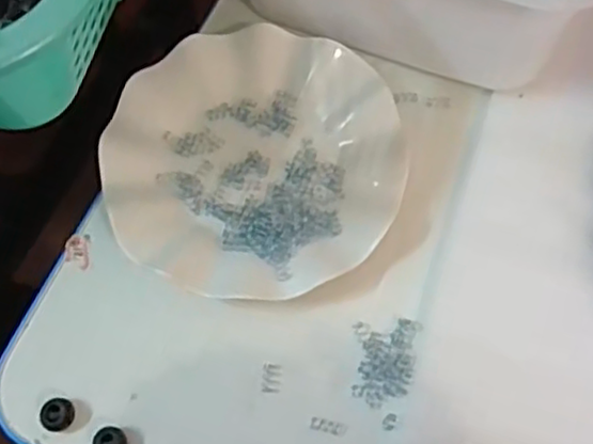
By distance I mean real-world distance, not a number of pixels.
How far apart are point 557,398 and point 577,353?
0.03m

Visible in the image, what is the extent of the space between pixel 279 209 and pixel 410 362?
11.9 cm

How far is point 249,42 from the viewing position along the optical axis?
467 millimetres

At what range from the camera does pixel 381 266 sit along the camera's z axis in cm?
42.7

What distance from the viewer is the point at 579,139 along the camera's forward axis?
1.484ft

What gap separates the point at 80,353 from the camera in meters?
0.41

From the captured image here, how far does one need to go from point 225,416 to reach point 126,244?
114mm

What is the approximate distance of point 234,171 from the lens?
447mm

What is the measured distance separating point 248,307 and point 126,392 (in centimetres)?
8.3

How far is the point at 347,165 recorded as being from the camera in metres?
0.44

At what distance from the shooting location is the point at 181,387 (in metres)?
0.40

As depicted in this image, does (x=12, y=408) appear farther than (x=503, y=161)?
No

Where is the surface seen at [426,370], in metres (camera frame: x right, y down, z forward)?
(0.074, 0.084, 0.402)

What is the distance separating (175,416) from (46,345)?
88 millimetres

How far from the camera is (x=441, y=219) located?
1.439 feet

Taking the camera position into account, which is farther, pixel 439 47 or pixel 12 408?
pixel 439 47

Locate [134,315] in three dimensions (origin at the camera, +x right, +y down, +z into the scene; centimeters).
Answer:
(-9.5, 5.5, 41.3)

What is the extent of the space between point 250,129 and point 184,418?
0.18 meters

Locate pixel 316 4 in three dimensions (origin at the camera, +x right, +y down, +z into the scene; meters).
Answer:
(0.013, -0.142, 0.457)

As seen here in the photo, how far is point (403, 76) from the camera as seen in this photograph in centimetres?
48.1

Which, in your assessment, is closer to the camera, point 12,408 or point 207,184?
point 12,408
